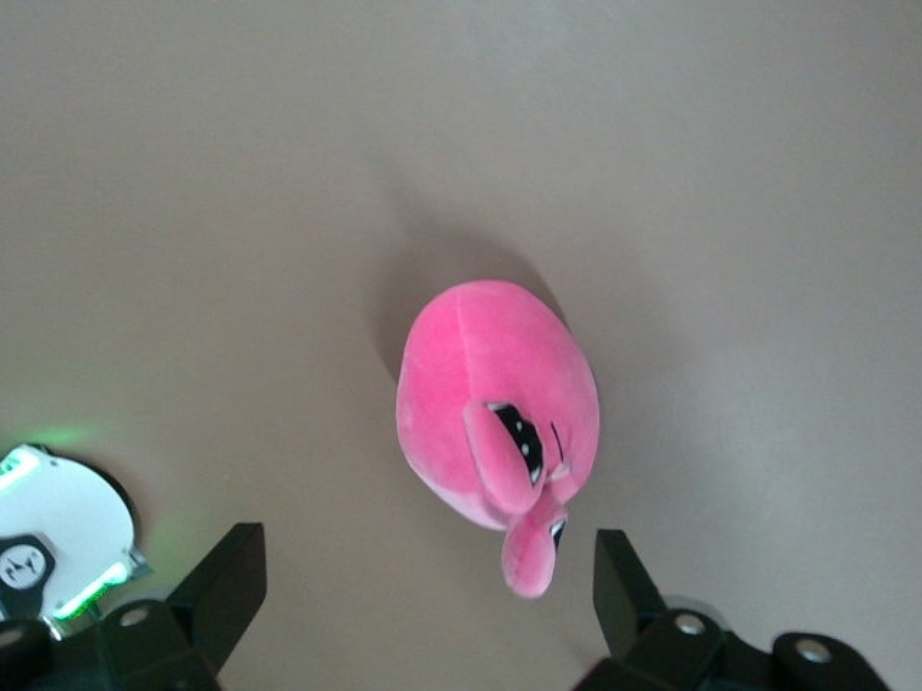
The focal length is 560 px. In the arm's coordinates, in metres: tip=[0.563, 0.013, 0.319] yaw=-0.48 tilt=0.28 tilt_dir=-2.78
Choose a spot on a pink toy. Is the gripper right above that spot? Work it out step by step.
Pink toy: at (490, 396)
Where the gripper would land: (508, 356)
Offset right in the image ≈ -0.007 m
Offset up in the image ≈ -0.016 m
Image right, in the arm's axes = (cos(yaw), sin(yaw)) = (cos(-0.48), sin(-0.48)) = (0.887, -0.462)
Image up, in the arm's axes = (-sin(yaw), cos(yaw)) = (0.462, 0.887)
Move = offset right × image right + offset up × image up = -0.007 × (0.887, -0.462) + (-0.016) × (0.462, 0.887) = (-0.014, -0.011) m
New position = tip + move = (0.563, 0.013) + (-0.014, -0.011) = (0.549, 0.002) m
Length of the move = √((-0.014)² + (-0.011)²) = 0.018 m
Lined up (within 0.02 m)? 0.018 < 0.02, so yes
